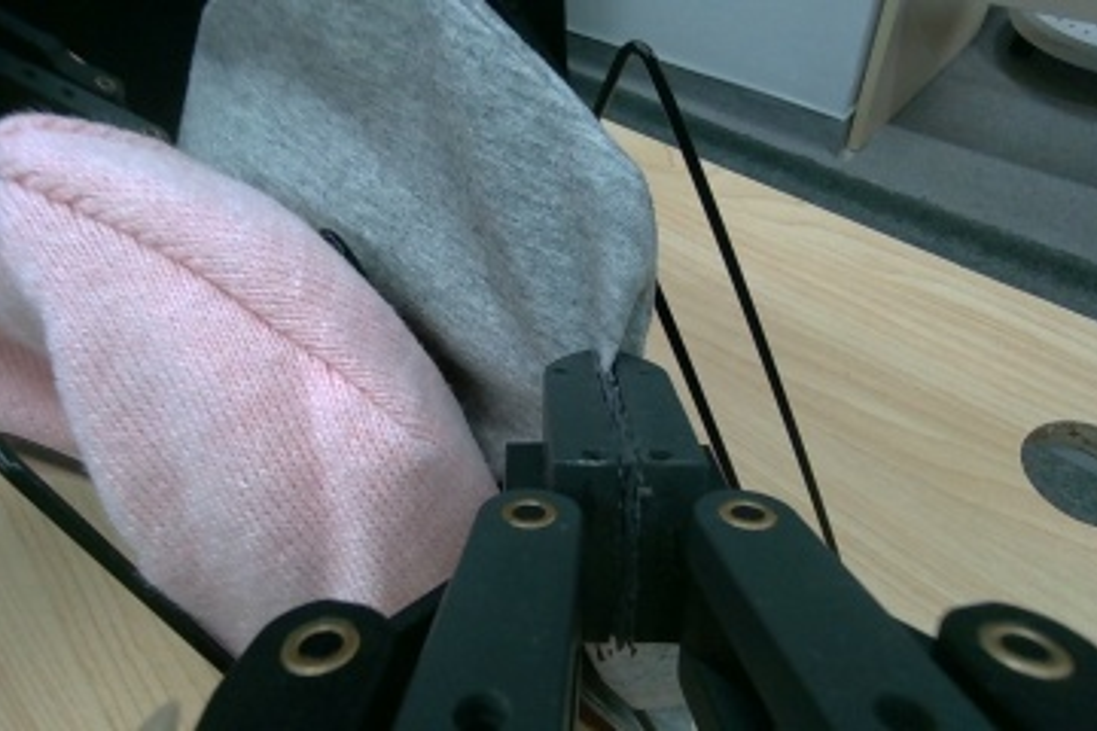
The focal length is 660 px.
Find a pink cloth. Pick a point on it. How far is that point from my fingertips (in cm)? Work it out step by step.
Where the fingertips would meet: at (596, 404), depth ≈ 11.2 cm
Pink cloth: at (144, 327), depth ≈ 10.2 cm
Forward = object depth - fingertip depth = 10.2 - 11.2 = -1.0 cm
Right of the fingertips ≈ -7.1 cm
Down from the fingertips ≈ -1.2 cm
Straight-line distance = sqrt(forward^2 + right^2 + down^2) = sqrt((-1.0)^2 + (-7.1)^2 + (-1.2)^2) = 7.3 cm
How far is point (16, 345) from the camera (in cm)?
13.1
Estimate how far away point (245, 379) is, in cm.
10.3
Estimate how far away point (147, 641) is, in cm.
26.3
